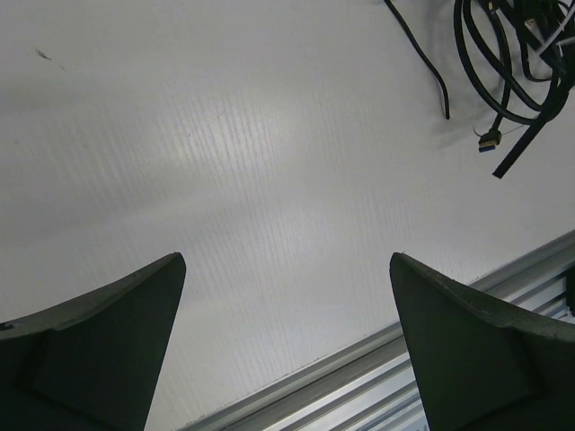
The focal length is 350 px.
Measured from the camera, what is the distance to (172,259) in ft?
0.45

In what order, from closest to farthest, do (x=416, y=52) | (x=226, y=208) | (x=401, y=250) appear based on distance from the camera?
1. (x=226, y=208)
2. (x=416, y=52)
3. (x=401, y=250)

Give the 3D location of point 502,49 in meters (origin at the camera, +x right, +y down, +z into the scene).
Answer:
(0.196, -0.158, 0.321)

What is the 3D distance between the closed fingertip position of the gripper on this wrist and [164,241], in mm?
122

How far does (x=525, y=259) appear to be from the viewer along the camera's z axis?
403mm

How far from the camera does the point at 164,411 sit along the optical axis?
263 mm

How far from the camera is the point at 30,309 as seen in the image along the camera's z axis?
215mm

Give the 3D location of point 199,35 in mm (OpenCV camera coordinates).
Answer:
(-58, -118, 223)

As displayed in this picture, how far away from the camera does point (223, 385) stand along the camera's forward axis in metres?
0.28

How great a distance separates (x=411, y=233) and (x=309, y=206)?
0.11 meters

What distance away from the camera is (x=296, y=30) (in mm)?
247

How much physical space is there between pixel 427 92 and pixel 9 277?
333 mm

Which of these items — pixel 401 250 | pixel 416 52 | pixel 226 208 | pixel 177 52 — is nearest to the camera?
pixel 177 52

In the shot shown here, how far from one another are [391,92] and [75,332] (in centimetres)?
28.0

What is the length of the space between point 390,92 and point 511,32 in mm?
151

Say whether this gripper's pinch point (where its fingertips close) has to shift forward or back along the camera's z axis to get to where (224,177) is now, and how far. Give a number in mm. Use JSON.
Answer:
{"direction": "forward", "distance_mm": 97}

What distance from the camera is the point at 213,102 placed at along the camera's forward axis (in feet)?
0.77

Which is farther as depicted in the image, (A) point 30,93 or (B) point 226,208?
(B) point 226,208

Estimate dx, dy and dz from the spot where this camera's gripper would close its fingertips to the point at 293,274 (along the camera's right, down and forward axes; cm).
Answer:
(0.4, 2.5, 13.4)

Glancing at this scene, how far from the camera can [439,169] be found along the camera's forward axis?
0.32 meters

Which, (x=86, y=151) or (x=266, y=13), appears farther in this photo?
(x=266, y=13)

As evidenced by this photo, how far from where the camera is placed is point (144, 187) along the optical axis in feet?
0.74

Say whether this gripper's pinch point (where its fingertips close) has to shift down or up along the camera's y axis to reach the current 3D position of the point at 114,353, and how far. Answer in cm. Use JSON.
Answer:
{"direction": "down", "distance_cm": 1.8}

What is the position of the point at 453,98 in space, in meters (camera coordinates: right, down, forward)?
(0.147, -0.110, 0.314)

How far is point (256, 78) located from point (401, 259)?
16.7 centimetres

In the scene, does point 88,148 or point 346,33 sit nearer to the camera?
point 88,148

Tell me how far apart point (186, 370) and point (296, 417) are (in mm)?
114
